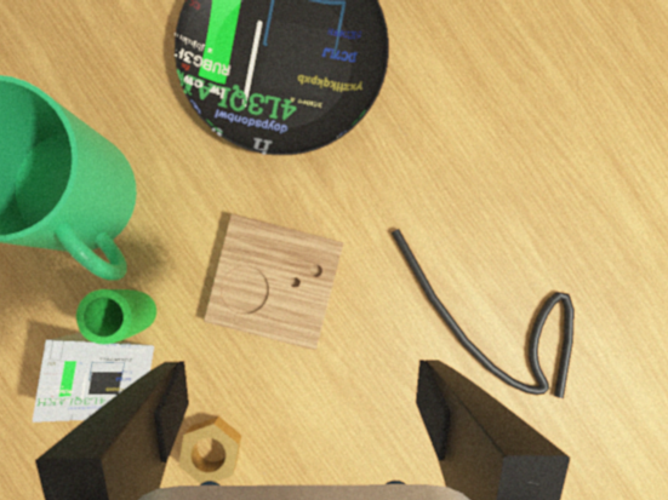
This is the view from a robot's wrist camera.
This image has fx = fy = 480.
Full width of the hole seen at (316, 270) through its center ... 9 mm
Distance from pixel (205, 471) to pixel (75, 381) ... 107 mm
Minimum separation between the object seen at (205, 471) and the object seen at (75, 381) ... 36 mm
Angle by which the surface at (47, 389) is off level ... 39°
